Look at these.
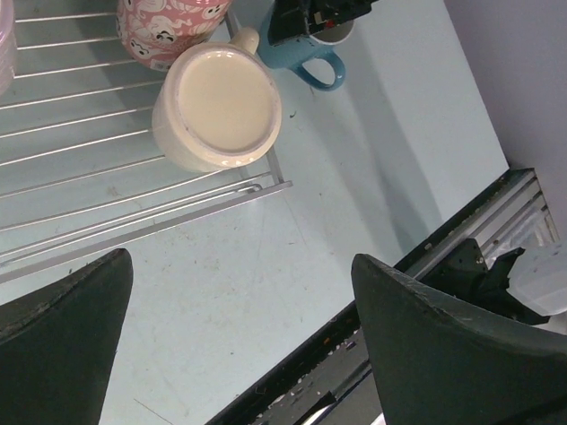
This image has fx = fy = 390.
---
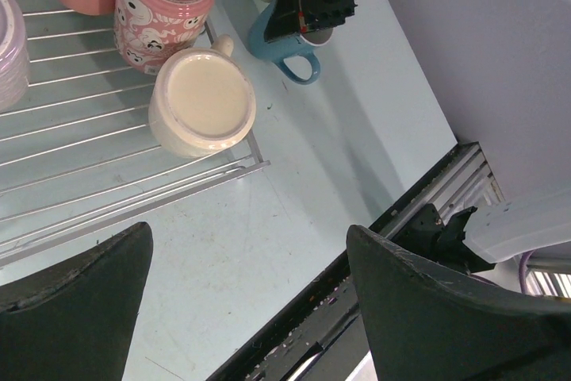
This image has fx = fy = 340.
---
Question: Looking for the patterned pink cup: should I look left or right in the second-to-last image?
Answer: left

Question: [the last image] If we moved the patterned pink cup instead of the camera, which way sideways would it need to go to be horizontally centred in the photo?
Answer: right

